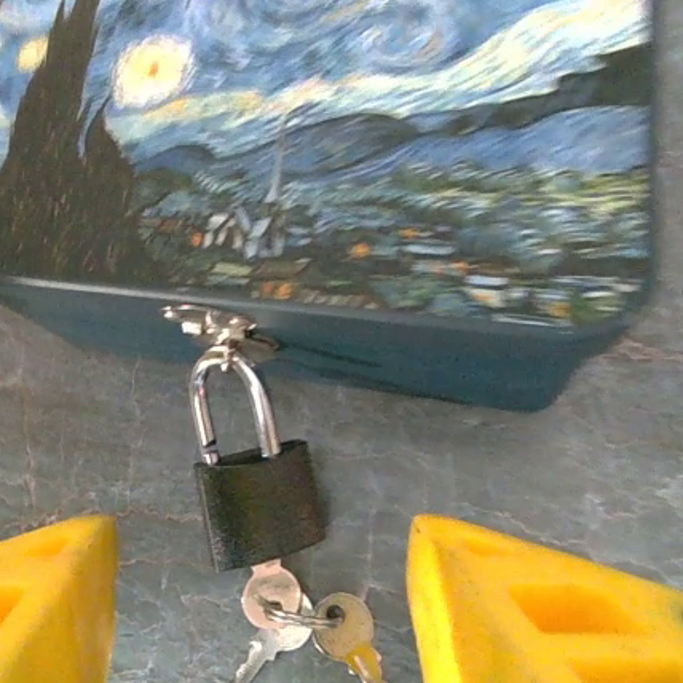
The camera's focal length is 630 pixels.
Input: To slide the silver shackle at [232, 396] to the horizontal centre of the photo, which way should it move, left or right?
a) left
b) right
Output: b) right
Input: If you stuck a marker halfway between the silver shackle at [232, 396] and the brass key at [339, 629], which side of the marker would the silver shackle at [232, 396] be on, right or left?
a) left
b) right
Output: a) left
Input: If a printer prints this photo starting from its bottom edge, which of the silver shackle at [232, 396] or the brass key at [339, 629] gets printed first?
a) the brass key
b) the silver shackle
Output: a) the brass key
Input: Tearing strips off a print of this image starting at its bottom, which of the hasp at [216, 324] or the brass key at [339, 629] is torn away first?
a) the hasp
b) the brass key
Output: b) the brass key
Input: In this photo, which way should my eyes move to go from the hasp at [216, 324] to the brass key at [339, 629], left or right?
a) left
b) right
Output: b) right
